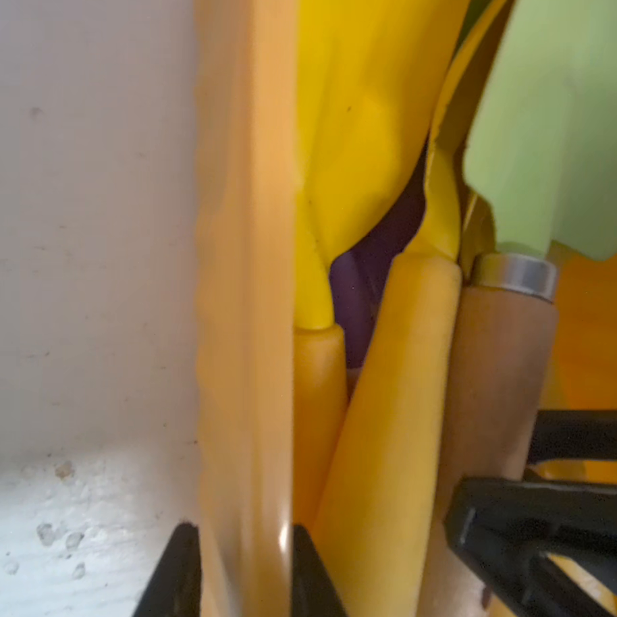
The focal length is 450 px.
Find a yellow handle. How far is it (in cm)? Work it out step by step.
Position in the image: (377, 503)
Opposite edges: (331, 464), (434, 479)
Apparent span = √((434 − 331)² + (479 − 464)²) = 104 px
Real span ≈ 2.5 cm
Depth = focal length × real span / apparent span = 450 × 2.5 / 104 = 10.8 cm
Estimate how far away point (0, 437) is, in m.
0.107
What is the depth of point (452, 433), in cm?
12.3
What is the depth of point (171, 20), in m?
0.111
